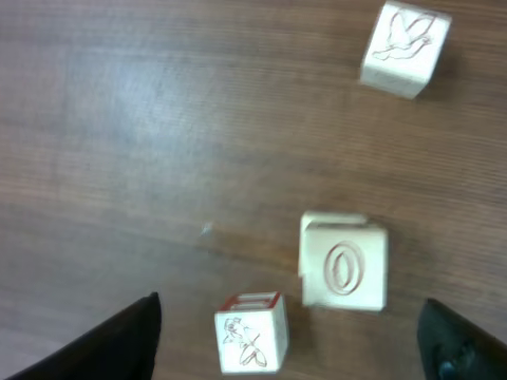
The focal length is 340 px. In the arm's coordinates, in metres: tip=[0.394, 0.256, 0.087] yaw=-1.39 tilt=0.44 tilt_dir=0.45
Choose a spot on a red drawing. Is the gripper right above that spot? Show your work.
Red drawing: pixel (345, 264)
Spot straight below the gripper: (301, 277)
Offset right in the picture ≈ 0.017 m
Offset up in the picture ≈ 0.006 m
Picture right, in the arm's axes = (cos(yaw), sin(yaw)) = (cos(-1.39), sin(-1.39)) = (0.180, -0.984)
Picture up, in the arm's axes = (-sin(yaw), cos(yaw)) = (0.984, 0.180)
Move = offset right × picture right + offset up × picture up = 0.017 × (0.180, -0.984) + 0.006 × (0.984, 0.180) = (0.009, -0.016) m
New position = tip + move = (0.394, 0.256) + (0.009, -0.016) = (0.403, 0.240) m
Length of the move = √(0.009² + (-0.016)²) = 0.018 m
Lined up (within 0.02 m)? 0.018 < 0.02, so yes
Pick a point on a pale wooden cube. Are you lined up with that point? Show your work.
Pale wooden cube: pixel (411, 26)
Spot straight below the gripper: (301, 277)
Offset right in the picture ≈ 0.046 m
Offset up in the picture ≈ 0.107 m
Picture right, in the arm's axes = (cos(yaw), sin(yaw)) = (cos(-1.39), sin(-1.39)) = (0.180, -0.984)
Picture up, in the arm's axes = (-sin(yaw), cos(yaw)) = (0.984, 0.180)
Move = offset right × picture right + offset up × picture up = 0.046 × (0.180, -0.984) + 0.107 × (0.984, 0.180) = (0.114, -0.026) m
New position = tip + move = (0.394, 0.256) + (0.114, -0.026) = (0.508, 0.230) m
Length of the move = √(0.114² + (-0.026)²) = 0.117 m
Lined up (within 0.02 m)? 0.117 ≥ 0.02, so no
